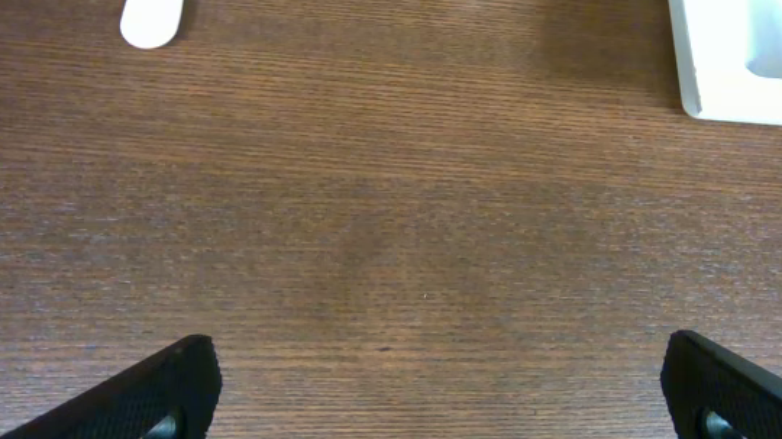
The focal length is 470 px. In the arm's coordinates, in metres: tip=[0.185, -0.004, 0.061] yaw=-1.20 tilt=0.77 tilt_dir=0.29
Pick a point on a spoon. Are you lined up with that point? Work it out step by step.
Spoon: at (151, 15)
Going straight down, the gripper lands at: (424, 352)
Gap right in the image: about -0.115 m
Gap up in the image: about 0.131 m
Image right, in the arm's axes = (cos(yaw), sin(yaw)) = (cos(-1.20), sin(-1.20)) = (0.362, -0.932)
Image up, in the arm's axes = (-sin(yaw), cos(yaw)) = (0.932, 0.362)
Move = gap right * image right + gap up * image up = -0.115 * (0.362, -0.932) + 0.131 * (0.932, 0.362) = (0.080, 0.155) m
Target = tip + move = (0.185, -0.004) + (0.080, 0.155) = (0.265, 0.151) m
Length of the move = sqrt(0.080^2 + 0.155^2) = 0.174 m
Lined up (within 0.02 m)? 0.174 >= 0.02, so no
